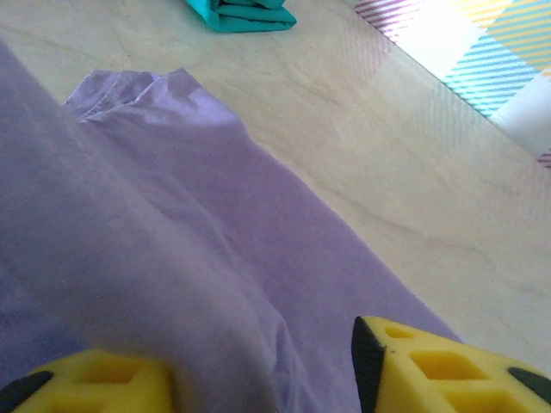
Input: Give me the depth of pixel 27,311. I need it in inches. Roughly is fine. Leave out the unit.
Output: 6
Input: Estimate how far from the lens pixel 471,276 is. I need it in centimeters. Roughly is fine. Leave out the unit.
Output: 28
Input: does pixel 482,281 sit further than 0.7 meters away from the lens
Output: no
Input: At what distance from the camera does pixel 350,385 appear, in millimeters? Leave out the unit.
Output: 184
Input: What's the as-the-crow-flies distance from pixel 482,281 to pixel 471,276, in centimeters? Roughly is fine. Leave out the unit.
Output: 1
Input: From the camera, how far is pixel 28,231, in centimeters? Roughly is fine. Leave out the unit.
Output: 9
